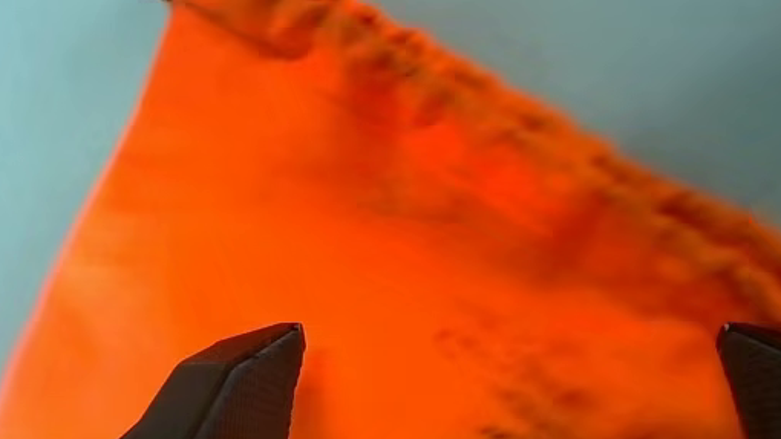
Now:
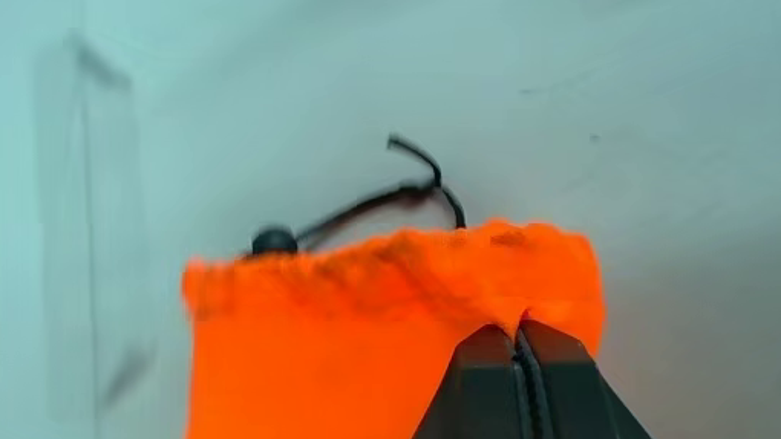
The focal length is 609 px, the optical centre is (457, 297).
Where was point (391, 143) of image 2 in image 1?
out of view
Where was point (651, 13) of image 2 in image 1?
out of view
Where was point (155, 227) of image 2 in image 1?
out of view
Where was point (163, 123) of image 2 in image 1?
out of view
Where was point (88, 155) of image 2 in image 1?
out of view
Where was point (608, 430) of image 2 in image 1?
on the gripper
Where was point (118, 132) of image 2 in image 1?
out of view
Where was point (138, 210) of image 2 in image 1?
out of view
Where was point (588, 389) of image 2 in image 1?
on the gripper
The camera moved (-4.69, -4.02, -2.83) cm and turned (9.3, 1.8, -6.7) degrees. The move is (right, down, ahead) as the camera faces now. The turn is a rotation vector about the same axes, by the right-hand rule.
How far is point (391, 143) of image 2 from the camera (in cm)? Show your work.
Same point in image 1: out of view, so can't triangulate
Depth ≈ 17.6 cm
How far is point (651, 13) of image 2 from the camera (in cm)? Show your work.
Same point in image 1: out of view, so can't triangulate
Depth ≈ 15.7 cm
